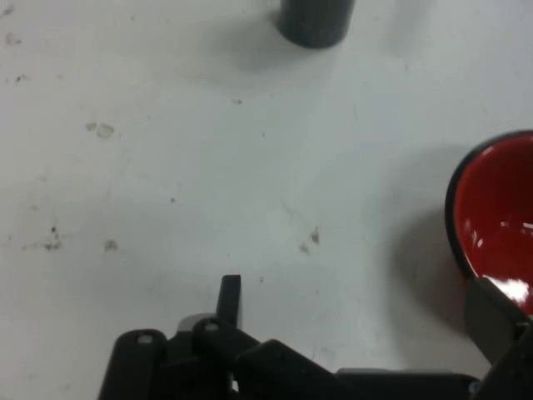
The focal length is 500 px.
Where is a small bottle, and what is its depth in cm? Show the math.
Pixel: (317, 24)
Edge pixels: (277, 24), (349, 24)
Apparent size = 349 - 277 = 72 px
True size ≈ 6.2 cm
Distance from the camera = focal length × true size / apparent size = 500 × 6.2 / 72 = 43.1 cm
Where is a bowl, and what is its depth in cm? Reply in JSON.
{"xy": [489, 196], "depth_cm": 33.4}
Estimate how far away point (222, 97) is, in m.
0.400
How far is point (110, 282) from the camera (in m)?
0.310
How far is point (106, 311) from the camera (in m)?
0.300
